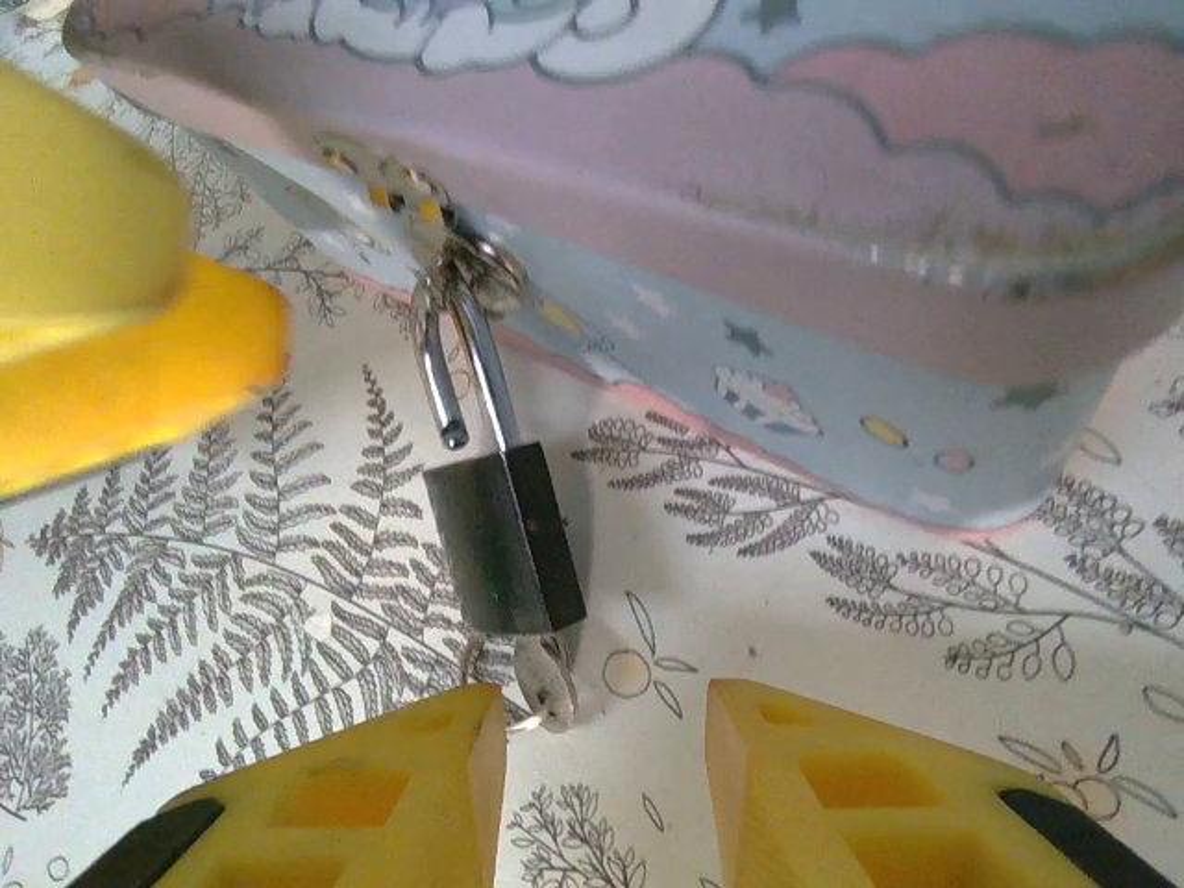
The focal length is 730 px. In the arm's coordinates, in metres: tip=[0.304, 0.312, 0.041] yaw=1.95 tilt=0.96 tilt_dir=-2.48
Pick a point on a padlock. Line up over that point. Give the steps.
Padlock: pixel (494, 504)
Spot straight below the gripper: (667, 734)
Error right in the picture ≈ -0.017 m
Error up in the picture ≈ 0.031 m
Picture right, in the arm's axes = (cos(yaw), sin(yaw)) = (cos(1.95), sin(1.95)) = (-0.370, 0.929)
Picture up, in the arm's axes = (-sin(yaw), cos(yaw)) = (-0.929, -0.370)
Move = error right × picture right + error up × picture up = -0.017 × (-0.370, 0.929) + 0.031 × (-0.929, -0.370) = (-0.023, -0.027) m
Target = tip + move = (0.304, 0.312) + (-0.023, -0.027) = (0.281, 0.285) m
Distance to move = √((-0.023)² + (-0.027)²) = 0.035 m
Lined up before the move (within 0.02 m)? 0.035 ≥ 0.02, so no
